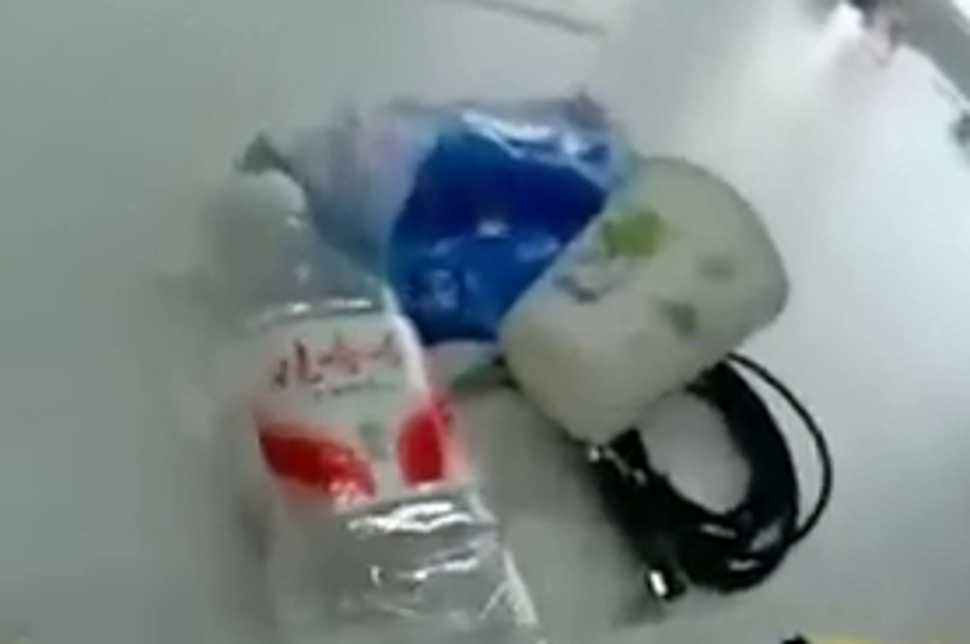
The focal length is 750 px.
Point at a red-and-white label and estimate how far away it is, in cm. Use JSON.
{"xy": [351, 421], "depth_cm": 16.3}
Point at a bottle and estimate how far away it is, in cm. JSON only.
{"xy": [397, 589], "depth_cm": 15.1}
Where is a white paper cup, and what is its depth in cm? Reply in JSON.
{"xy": [677, 274], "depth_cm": 21.3}
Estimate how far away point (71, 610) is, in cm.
16.5
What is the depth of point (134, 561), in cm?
17.9
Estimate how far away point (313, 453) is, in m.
0.16
